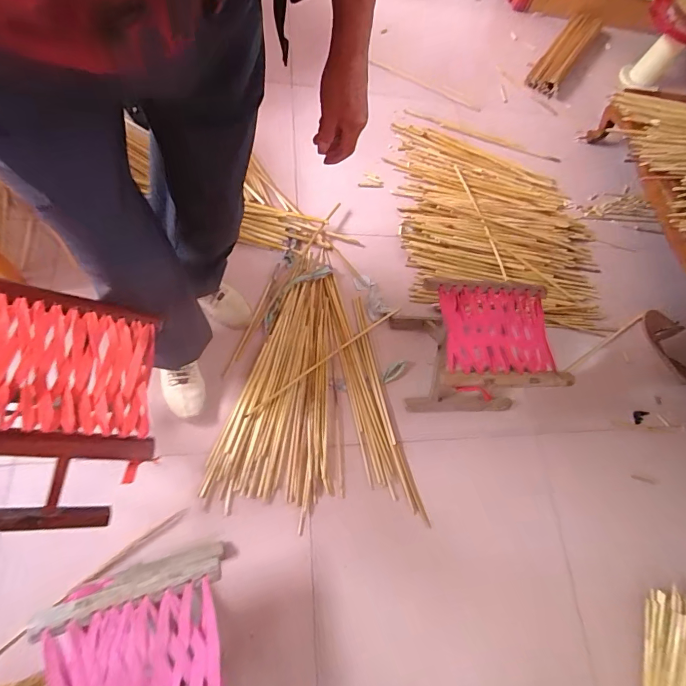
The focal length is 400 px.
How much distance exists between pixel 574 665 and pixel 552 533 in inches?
10.26

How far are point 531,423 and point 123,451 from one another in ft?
3.477

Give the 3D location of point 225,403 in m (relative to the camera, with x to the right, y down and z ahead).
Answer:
(-0.266, 0.137, 0.896)

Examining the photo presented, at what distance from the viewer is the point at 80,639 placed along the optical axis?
0.581 meters

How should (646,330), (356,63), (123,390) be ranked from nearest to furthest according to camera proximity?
1. (356,63)
2. (123,390)
3. (646,330)

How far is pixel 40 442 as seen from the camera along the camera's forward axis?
44.0 cm

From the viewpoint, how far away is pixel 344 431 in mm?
917

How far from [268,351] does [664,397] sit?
40.36 inches

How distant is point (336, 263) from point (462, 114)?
0.795 m

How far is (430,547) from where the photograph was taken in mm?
840

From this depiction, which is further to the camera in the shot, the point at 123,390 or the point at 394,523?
the point at 394,523

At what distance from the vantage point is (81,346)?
0.553 meters

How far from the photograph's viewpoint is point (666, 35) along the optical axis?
147.0 cm

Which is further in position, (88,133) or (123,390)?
(123,390)

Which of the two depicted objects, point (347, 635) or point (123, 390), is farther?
point (347, 635)

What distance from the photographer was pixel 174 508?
0.796 meters

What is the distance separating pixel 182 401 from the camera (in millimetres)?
834

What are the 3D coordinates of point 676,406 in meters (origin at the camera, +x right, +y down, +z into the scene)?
(0.846, 0.162, 1.002)

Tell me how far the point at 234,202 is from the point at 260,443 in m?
0.505

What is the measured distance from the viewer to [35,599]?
0.690 metres

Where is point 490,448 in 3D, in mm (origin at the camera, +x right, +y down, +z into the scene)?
(441, 314, 1180)

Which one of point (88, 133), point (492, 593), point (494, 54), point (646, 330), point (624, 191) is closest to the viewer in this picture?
point (88, 133)

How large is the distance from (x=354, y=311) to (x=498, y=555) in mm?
735
